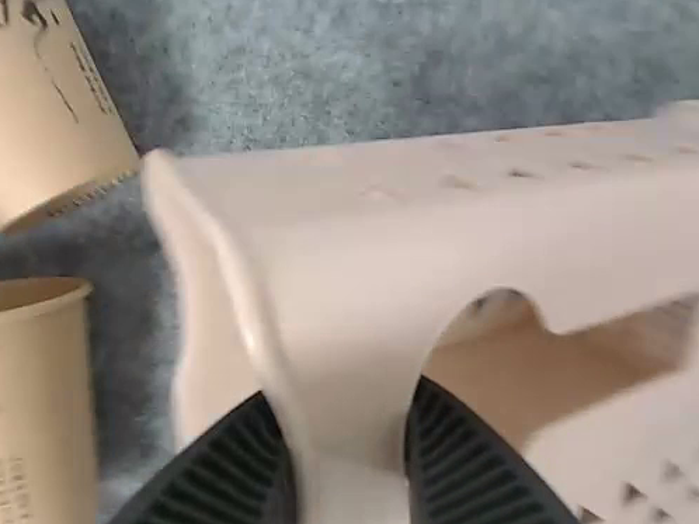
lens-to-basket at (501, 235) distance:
12.3 centimetres
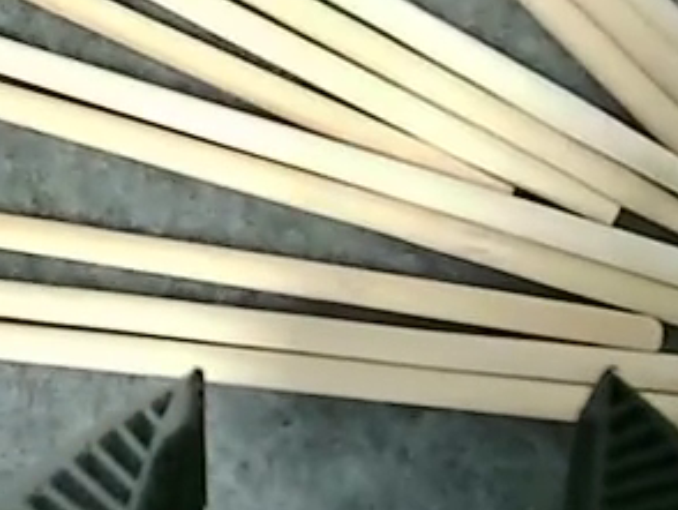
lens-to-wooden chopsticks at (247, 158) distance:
15.7 centimetres
